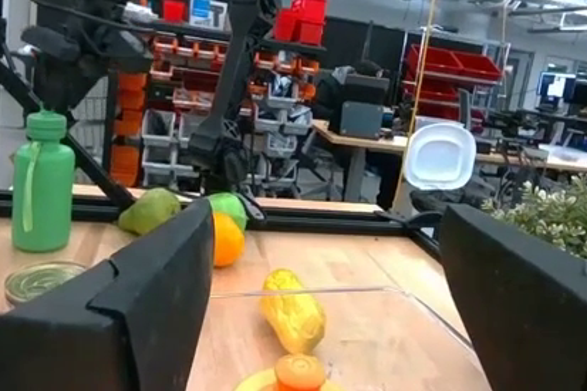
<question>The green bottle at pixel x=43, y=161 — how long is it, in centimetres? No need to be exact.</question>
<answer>18cm.</answer>
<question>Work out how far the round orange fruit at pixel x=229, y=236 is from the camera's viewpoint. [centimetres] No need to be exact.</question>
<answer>63cm.</answer>
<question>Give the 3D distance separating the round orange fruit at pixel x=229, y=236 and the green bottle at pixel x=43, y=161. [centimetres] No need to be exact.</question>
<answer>26cm.</answer>
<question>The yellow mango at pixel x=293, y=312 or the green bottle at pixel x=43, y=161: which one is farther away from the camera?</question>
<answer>The green bottle.</answer>
